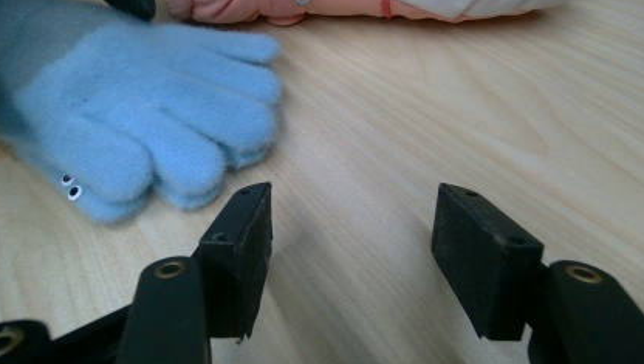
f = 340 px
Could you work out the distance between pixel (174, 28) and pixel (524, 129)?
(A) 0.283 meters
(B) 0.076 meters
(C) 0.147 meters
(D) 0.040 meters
C
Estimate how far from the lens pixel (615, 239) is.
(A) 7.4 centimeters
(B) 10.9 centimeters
B
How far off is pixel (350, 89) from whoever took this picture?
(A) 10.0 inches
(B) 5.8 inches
B
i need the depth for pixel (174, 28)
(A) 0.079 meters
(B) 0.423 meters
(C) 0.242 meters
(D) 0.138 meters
D
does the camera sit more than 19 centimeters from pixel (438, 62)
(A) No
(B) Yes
A
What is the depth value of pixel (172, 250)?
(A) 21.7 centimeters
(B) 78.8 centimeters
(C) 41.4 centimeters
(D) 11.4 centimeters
D
